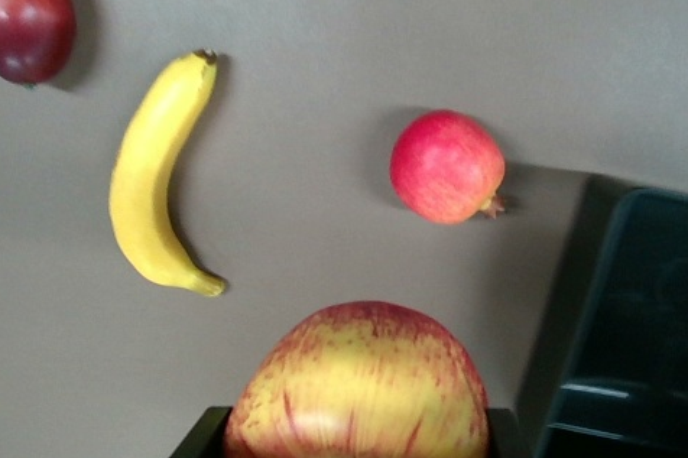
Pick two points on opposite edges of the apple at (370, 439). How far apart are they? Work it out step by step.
Actual span ~ 6.4 cm
Edge pixels: (224, 439), (487, 439)
Span in pixels = 487 - 224 = 263 px
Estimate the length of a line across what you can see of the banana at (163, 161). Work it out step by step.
Actual span ~ 16.1 cm
Edge pixels: (160, 74), (168, 285)
Span in pixels = sqrt((168 - 160)**2 + (285 - 74)**2) = 211 px
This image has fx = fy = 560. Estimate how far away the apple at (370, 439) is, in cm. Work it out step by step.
Distance = focal length * actual span / span in pixels = 560 * 6.4 / 263 = 13.6 cm
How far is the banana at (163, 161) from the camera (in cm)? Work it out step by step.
Distance = focal length * actual span / span in pixels = 560 * 16.1 / 211 = 42.7 cm
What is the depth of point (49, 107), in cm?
43.4
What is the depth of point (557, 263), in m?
0.446
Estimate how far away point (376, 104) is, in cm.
41.9
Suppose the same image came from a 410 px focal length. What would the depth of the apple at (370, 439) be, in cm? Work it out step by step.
Distance = focal length * actual span / span in pixels = 410 * 6.4 / 263 = 10.0 cm
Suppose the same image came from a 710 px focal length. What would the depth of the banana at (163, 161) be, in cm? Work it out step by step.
Distance = focal length * actual span / span in pixels = 710 * 16.1 / 211 = 54.2 cm
